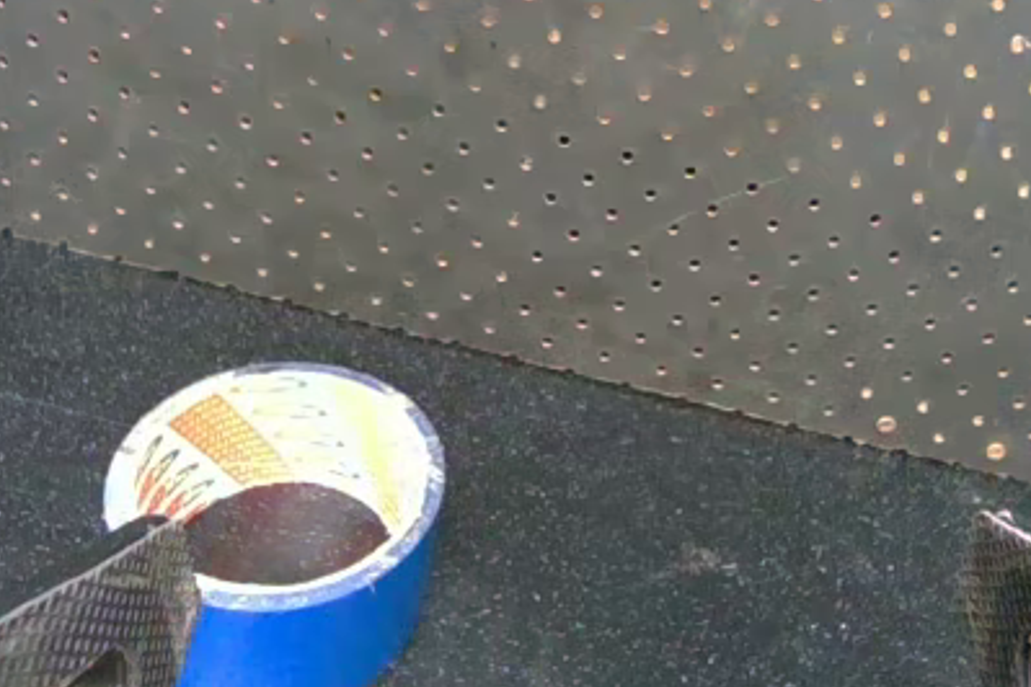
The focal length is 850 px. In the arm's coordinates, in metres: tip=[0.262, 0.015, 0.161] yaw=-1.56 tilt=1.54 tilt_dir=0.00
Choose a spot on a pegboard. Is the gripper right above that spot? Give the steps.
Pegboard: at (843, 133)
Going straight down, the gripper lands: below the image
Gap right in the image ≈ 0.106 m
Gap up in the image ≈ 0.242 m
Image right, in the arm's axes = (cos(yaw), sin(yaw)) = (cos(-1.56), sin(-1.56)) = (0.011, -1.000)
Image up, in the arm's axes = (-sin(yaw), cos(yaw)) = (1.000, 0.011)
Move = gap right · image right + gap up · image up = 0.106 · (0.011, -1.000) + 0.242 · (1.000, 0.011) = (0.243, -0.103) m
Goal = tip + move = (0.262, 0.015) + (0.243, -0.103) = (0.505, -0.088) m
Length of the move = √(0.243² + (-0.103)²) = 0.264 m
Lined up (within 0.02 m)? 0.264 ≥ 0.02, so no
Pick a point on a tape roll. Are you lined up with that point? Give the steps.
Tape roll: at (288, 528)
Going straight down, the gripper lands: below the image
Gap right in the image ≈ -0.065 m
Gap up in the image ≈ 0.125 m
Image right, in the arm's axes = (cos(yaw), sin(yaw)) = (cos(-1.56), sin(-1.56)) = (0.011, -1.000)
Image up, in the arm's axes = (-sin(yaw), cos(yaw)) = (1.000, 0.011)
Move = gap right · image right + gap up · image up = -0.065 · (0.011, -1.000) + 0.125 · (1.000, 0.011) = (0.124, 0.066) m
Goal = tip + move = (0.262, 0.015) + (0.124, 0.066) = (0.386, 0.081) m
Length of the move = √(0.124² + 0.066²) = 0.140 m
Lined up (within 0.02 m)? 0.140 ≥ 0.02, so no
